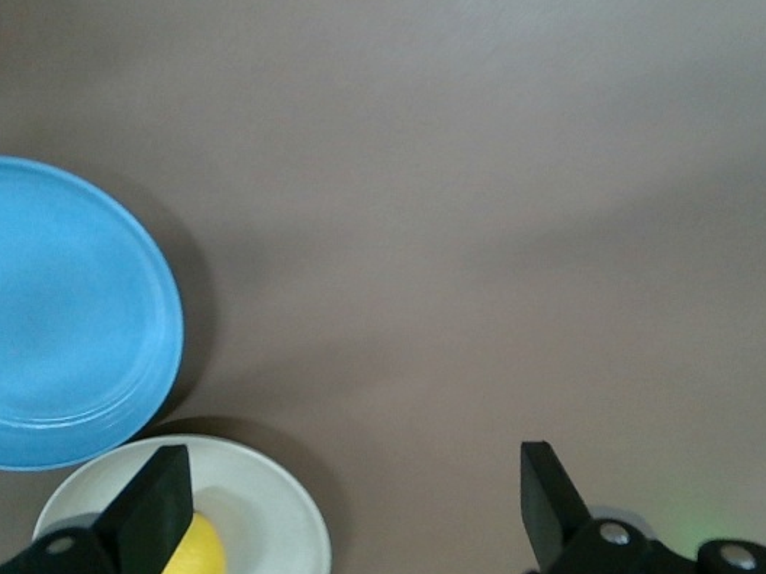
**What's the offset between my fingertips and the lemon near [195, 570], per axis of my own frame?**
Left by 12 centimetres, down by 17 centimetres, forward by 18 centimetres

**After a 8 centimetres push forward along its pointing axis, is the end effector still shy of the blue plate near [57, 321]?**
Yes

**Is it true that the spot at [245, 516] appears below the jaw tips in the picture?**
Yes

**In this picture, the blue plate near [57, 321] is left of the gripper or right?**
Left

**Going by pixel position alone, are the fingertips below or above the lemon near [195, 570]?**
Above

